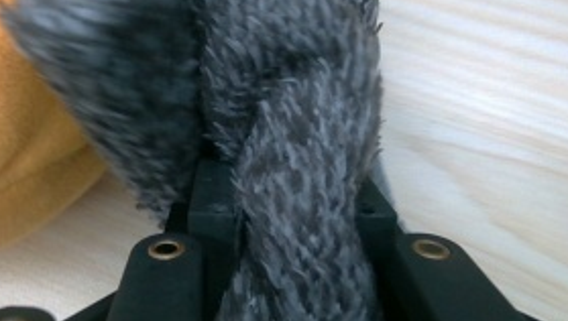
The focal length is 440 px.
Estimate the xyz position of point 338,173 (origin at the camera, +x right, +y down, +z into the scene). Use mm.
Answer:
(9, 2, 77)

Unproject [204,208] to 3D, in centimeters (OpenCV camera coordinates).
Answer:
(-1.4, 0.8, 7.7)

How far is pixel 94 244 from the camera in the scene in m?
0.129

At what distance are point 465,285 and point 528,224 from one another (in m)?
0.085

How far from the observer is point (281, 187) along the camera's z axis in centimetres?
7.6

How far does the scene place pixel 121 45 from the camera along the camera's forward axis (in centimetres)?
7.3

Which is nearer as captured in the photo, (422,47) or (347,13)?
(347,13)

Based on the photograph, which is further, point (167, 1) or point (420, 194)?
point (420, 194)

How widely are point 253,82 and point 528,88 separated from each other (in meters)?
0.108

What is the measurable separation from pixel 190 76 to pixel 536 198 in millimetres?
113

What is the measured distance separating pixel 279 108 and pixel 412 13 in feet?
0.317

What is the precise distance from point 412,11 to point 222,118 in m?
0.099

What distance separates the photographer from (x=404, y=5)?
0.156 metres

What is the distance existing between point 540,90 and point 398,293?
11.1 cm

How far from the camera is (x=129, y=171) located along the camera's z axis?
0.090 meters

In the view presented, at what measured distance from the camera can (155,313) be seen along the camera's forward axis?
0.185ft

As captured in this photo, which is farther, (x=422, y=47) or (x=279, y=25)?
(x=422, y=47)

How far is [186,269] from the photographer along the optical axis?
0.066m

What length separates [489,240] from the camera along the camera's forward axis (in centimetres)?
13.7

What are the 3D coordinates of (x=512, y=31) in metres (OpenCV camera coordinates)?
(0.076, -0.044, 0.156)

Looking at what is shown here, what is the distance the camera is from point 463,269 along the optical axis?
7.2cm
